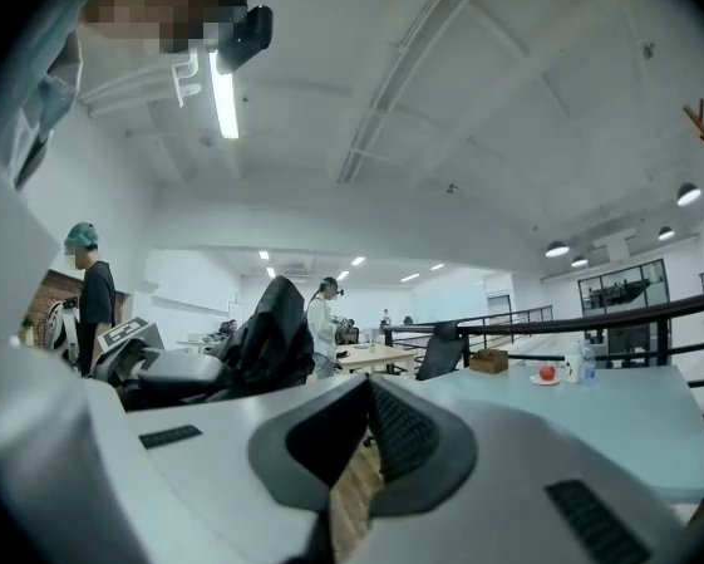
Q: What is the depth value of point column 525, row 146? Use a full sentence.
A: In this image, the depth of point column 525, row 146 is roughly 1875 millimeters.
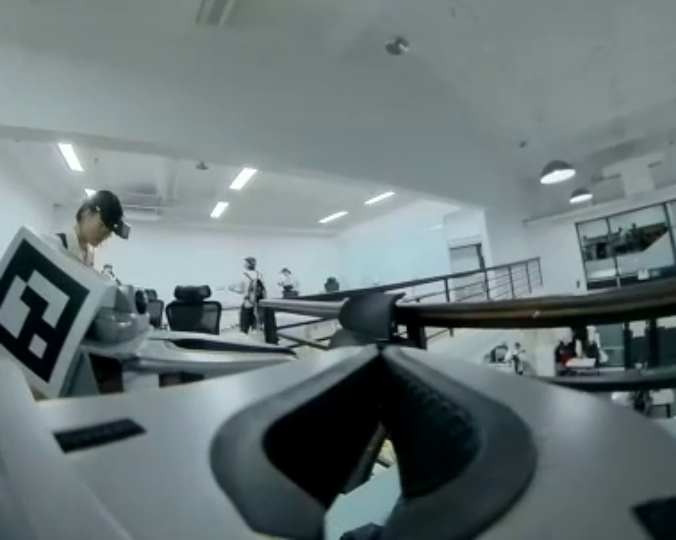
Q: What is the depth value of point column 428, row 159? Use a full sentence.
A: In this image, the depth of point column 428, row 159 is roughly 3247 millimeters.
